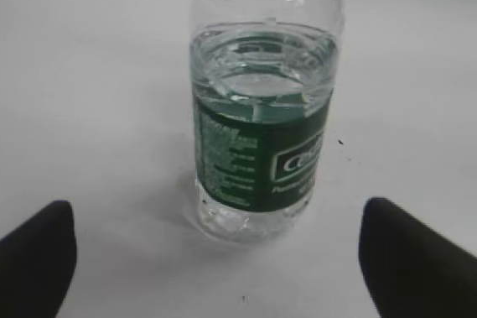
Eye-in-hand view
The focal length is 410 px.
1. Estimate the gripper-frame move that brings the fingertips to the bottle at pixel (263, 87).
Right by 1.7cm, then up by 2.8cm, then forward by 4.6cm.
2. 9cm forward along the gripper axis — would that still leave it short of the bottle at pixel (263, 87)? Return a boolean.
False
